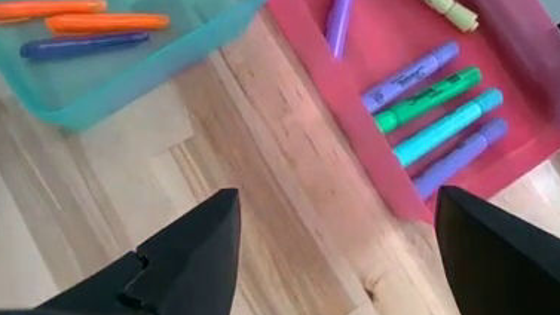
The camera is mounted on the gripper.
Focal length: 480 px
What distance separates point (388, 214) from the pink bin at (438, 79)?
A: 5.0 inches B: 1.2 inches C: 2.4 inches
Answer:
A
What's the distance from my viewpoint to the pink bin at (438, 79)?
A: 23.1 inches B: 15.9 inches
Answer:
B
Point (101, 48) is how far from the camera?
A: 4.8 inches B: 8.3 inches C: 2.8 inches D: 14.2 inches
Answer:
D
From the camera's viewpoint, is point (480, 34) closer in than point (171, 127)?
A: No B: Yes
Answer:
A
Which object has the greater depth, point (388, 214) or point (467, 300)?
A: point (467, 300) B: point (388, 214)
Answer:
B
Give the depth of point (435, 300) relative to the camera.
A: 14.3 inches B: 30.6 inches C: 139.8 inches D: 65.4 inches
Answer:
A
